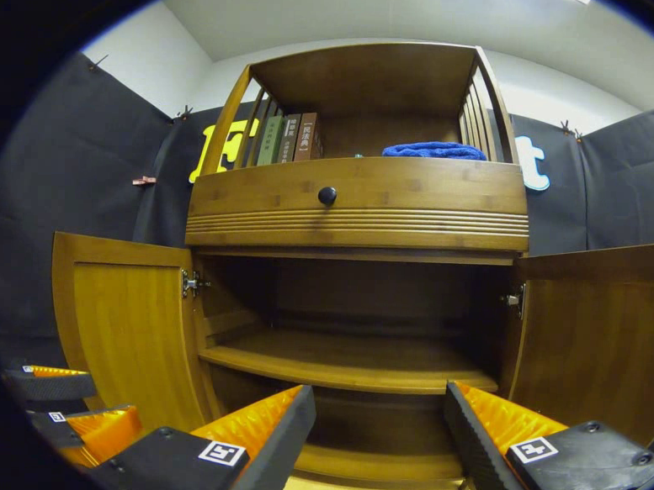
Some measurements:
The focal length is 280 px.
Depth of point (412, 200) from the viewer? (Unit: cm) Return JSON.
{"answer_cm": 34.3}
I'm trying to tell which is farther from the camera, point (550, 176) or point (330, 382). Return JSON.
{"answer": "point (550, 176)"}
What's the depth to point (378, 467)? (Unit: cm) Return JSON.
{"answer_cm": 39.2}
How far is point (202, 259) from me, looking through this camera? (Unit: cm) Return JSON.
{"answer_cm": 48.1}
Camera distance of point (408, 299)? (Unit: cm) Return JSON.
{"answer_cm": 69.7}
